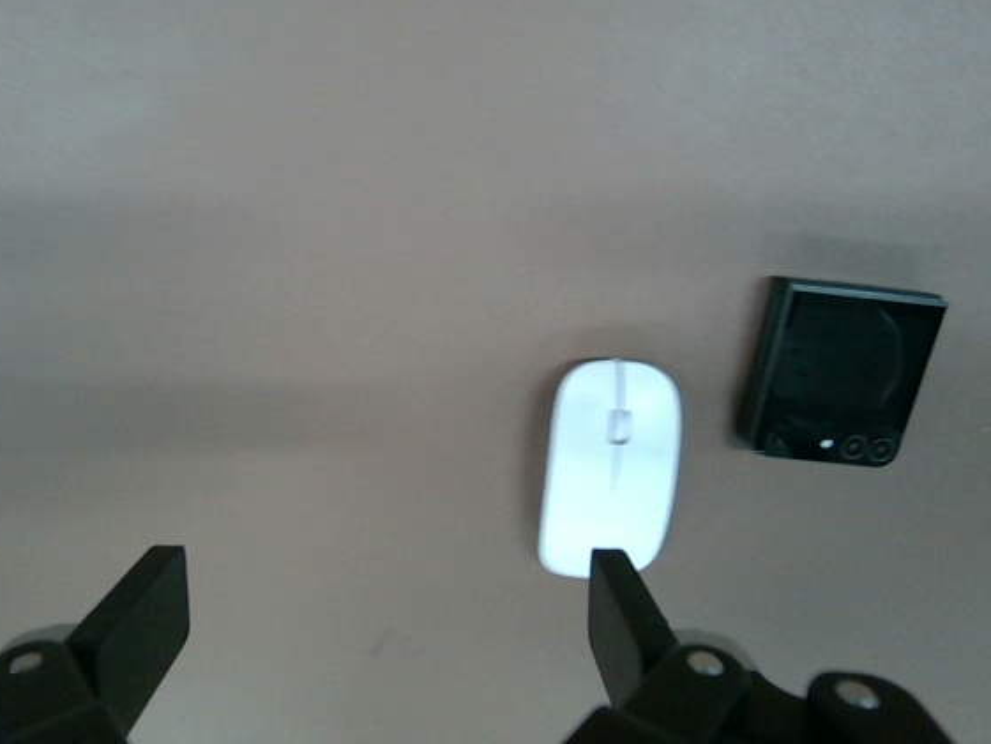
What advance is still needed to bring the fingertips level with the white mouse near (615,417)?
13.7 centimetres.

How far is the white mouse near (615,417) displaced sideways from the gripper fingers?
Right: 9.1 centimetres.

